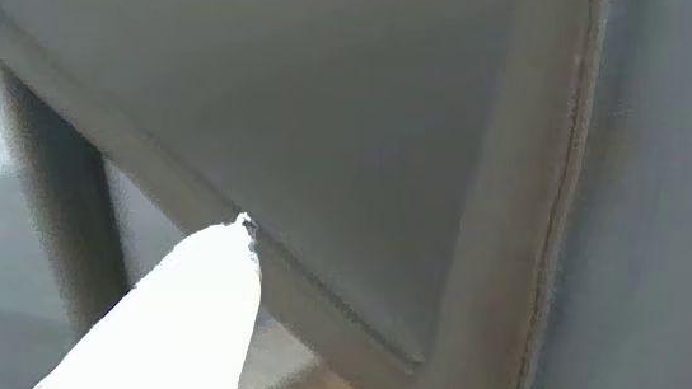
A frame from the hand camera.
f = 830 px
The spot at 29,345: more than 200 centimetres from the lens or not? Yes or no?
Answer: no
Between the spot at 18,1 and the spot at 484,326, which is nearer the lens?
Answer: spot at 484,326
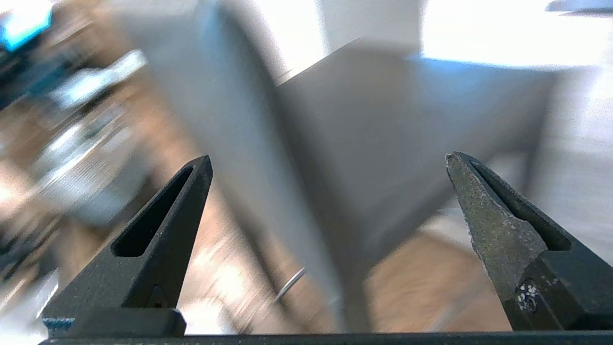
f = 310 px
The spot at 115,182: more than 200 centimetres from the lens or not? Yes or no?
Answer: no
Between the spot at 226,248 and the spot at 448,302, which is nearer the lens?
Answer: spot at 448,302
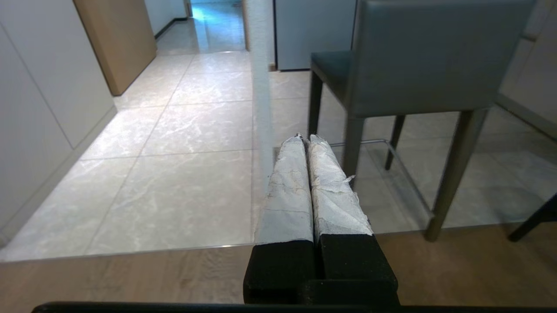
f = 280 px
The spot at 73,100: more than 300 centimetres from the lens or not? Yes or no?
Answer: no
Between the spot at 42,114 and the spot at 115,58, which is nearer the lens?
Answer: spot at 42,114
